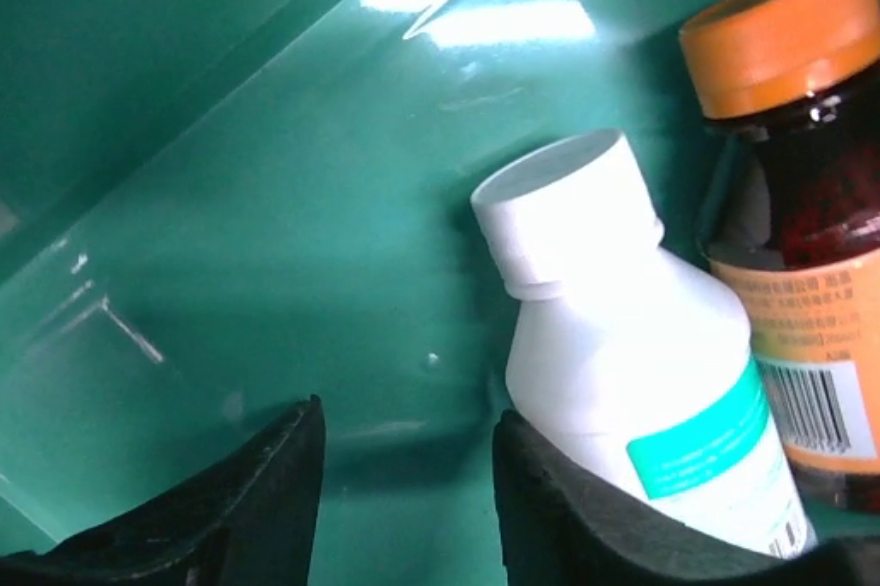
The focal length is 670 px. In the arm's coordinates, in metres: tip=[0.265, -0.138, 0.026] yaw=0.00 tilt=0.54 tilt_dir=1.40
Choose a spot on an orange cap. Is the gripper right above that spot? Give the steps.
Orange cap: at (803, 29)
Spot straight below the gripper: (401, 405)
Gap right in the image ≈ 0.061 m
Gap up in the image ≈ 0.079 m
Image right, in the arm's axes = (cos(yaw), sin(yaw)) = (cos(0.00), sin(0.00)) = (1.000, 0.000)
Image up, in the arm's axes = (-sin(yaw), cos(yaw)) = (0.000, 1.000)
Move = gap right × image right + gap up × image up = 0.061 × (1.000, 0.000) + 0.079 × (0.000, 1.000) = (0.061, 0.079) m
Goal = tip + move = (0.265, -0.138) + (0.061, 0.079) = (0.326, -0.059) m
Distance to move = √(0.061² + 0.079²) = 0.100 m
Lined up (within 0.02 m)? 0.100 ≥ 0.02, so no
